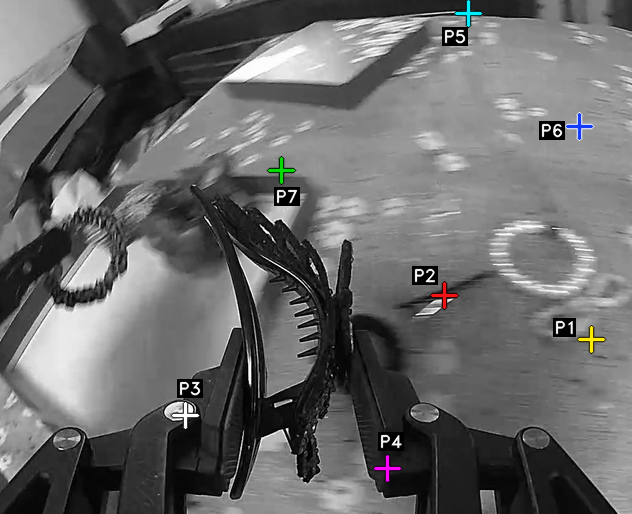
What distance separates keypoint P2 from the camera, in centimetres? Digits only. 22.9
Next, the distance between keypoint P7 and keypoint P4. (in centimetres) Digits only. 33.2
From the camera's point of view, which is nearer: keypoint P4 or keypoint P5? keypoint P4
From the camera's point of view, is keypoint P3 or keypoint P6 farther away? keypoint P6
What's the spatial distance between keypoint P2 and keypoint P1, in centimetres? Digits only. 10.1
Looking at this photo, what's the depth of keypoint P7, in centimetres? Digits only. 36.8
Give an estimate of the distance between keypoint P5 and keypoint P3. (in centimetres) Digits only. 84.7
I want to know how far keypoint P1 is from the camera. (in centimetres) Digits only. 17.5
